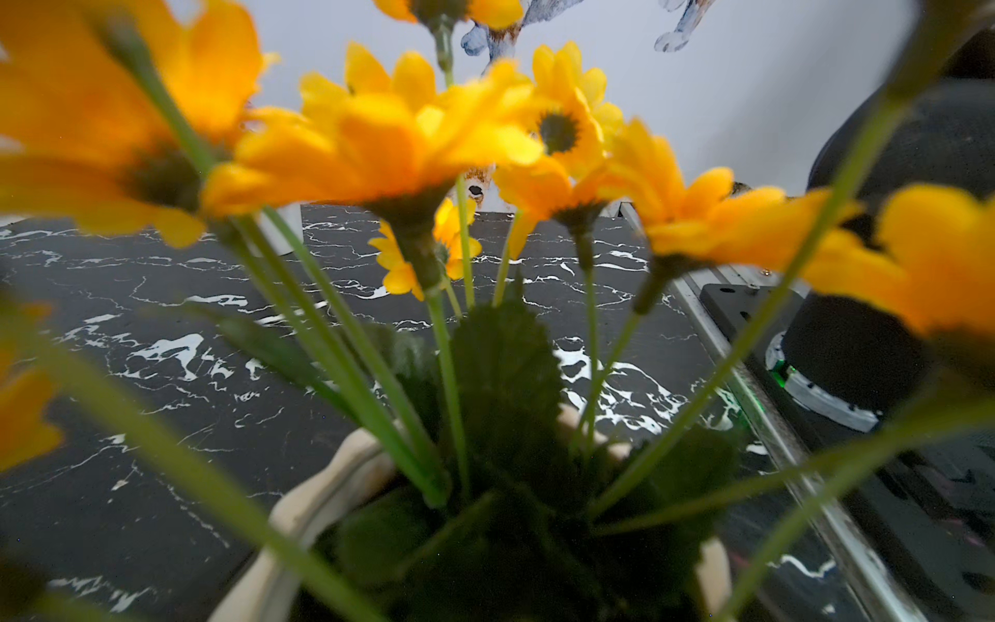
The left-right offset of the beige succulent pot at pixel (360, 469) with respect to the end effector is 1.3 inches to the left.
